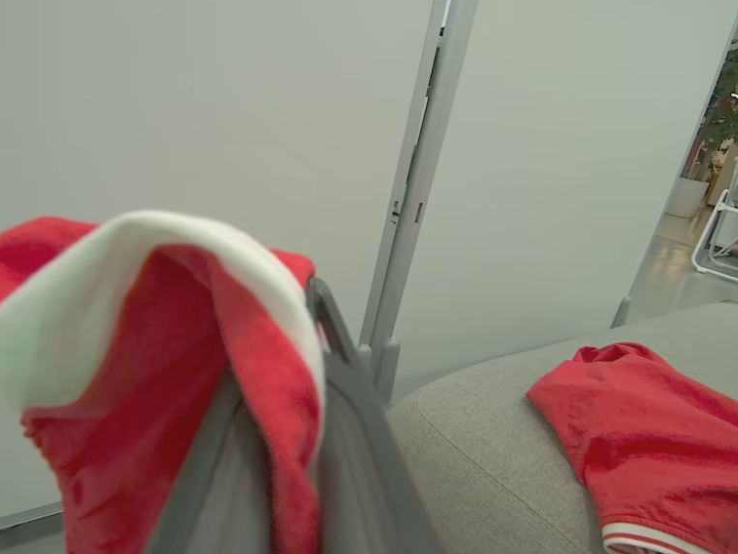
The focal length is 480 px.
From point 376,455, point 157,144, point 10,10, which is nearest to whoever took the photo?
point 376,455

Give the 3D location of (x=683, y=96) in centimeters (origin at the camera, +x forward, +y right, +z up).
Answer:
(126.2, 75.3, 43.8)

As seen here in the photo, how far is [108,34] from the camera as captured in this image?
0.420m

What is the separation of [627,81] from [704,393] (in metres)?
0.803

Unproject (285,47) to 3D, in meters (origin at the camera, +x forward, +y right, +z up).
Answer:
(0.553, -0.097, 0.275)

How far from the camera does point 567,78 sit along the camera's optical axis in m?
0.938

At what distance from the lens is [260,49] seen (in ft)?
1.751

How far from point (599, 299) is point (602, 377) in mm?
979

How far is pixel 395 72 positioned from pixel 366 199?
0.184 meters

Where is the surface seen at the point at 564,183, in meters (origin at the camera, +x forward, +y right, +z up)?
(1.077, 0.405, 0.197)

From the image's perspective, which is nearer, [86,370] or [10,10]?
[86,370]

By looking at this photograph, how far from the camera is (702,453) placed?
0.437 m

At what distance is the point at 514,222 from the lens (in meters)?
1.019

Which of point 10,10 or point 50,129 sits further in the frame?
point 50,129

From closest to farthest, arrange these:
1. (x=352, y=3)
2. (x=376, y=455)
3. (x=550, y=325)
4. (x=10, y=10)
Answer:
(x=376, y=455), (x=10, y=10), (x=352, y=3), (x=550, y=325)

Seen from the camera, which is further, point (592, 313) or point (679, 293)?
point (679, 293)

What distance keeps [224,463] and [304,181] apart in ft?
2.016

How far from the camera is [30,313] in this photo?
65mm

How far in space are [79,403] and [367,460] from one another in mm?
54

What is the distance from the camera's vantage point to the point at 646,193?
4.424 feet

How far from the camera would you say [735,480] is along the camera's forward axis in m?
0.403

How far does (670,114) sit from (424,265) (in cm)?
79.8

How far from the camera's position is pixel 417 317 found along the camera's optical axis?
3.108 feet
